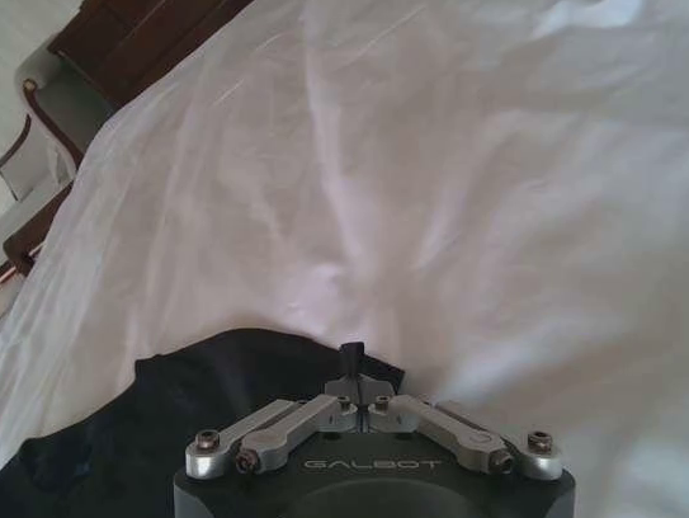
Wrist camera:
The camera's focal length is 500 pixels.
Question: Could you estimate how far the spot at pixel column 669, row 17 is from the camera?
a: 0.641 m b: 0.364 m
Answer: b

Question: Depth difference? the spot at pixel column 79, row 46 vs. the spot at pixel column 457, row 160.
a: 2.224 m b: 4.773 m c: 0.482 m d: 1.036 m
Answer: a

Question: Can you tell how far the spot at pixel column 288, row 305 is from the camera?
a: 0.877 m b: 0.410 m
Answer: b

Question: Depth-wise, which is further back, the spot at pixel column 399, row 252 or the spot at pixel column 90, row 466?
a: the spot at pixel column 399, row 252 b: the spot at pixel column 90, row 466
Answer: b

Question: Judge whether the spot at pixel column 292, row 387 lies more than 0.6 m away from the camera.
a: No b: Yes
Answer: a

Question: Can you estimate how far the spot at pixel column 288, row 305 is from the spot at pixel column 669, row 17?
a: 0.196 m b: 0.352 m
Answer: b

